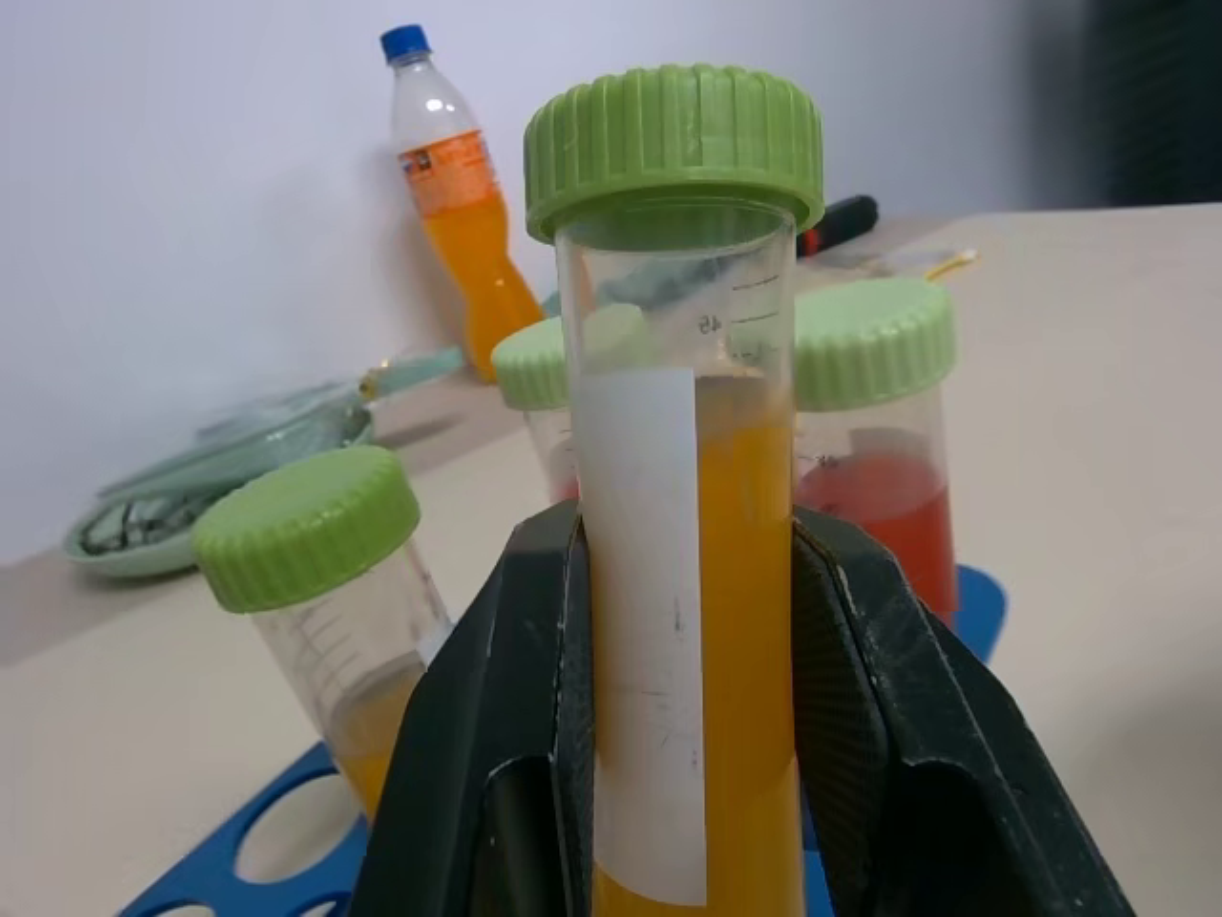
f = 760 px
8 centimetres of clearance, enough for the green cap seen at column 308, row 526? yes
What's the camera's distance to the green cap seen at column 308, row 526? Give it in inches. The green cap seen at column 308, row 526 is at a depth of 4.5 inches.
